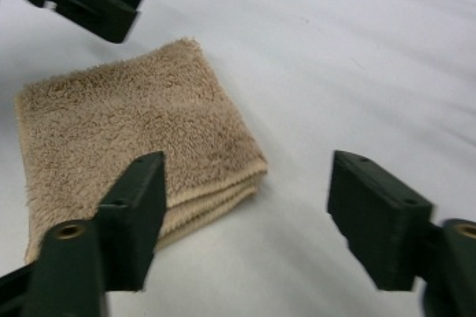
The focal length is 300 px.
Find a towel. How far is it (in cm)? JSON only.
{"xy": [131, 125], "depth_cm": 18.0}
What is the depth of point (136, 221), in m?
0.069
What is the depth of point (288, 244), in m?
0.144
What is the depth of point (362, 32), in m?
0.223
